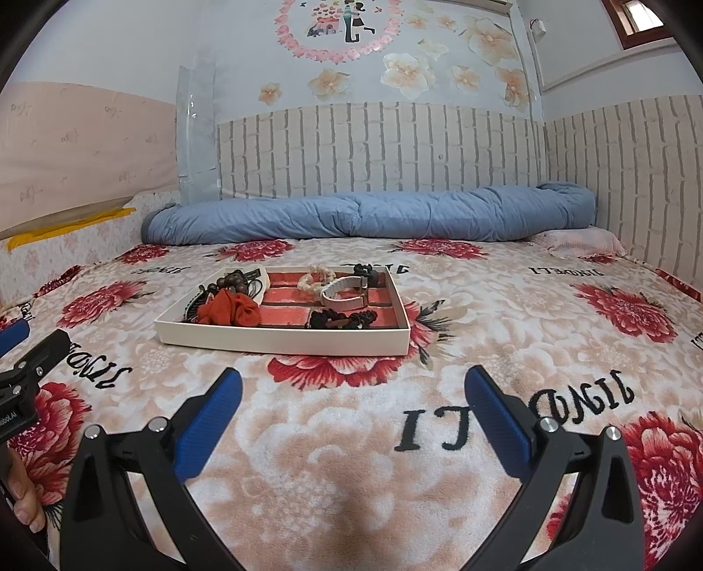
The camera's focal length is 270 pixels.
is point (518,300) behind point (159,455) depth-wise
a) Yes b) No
a
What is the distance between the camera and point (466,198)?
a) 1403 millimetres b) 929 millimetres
b
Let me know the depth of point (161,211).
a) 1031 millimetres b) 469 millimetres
a
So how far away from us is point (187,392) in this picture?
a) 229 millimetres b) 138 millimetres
a
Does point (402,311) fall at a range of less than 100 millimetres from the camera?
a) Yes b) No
b
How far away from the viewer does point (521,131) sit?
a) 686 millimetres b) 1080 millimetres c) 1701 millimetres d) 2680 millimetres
b
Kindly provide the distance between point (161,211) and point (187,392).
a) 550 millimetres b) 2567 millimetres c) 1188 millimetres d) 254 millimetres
c
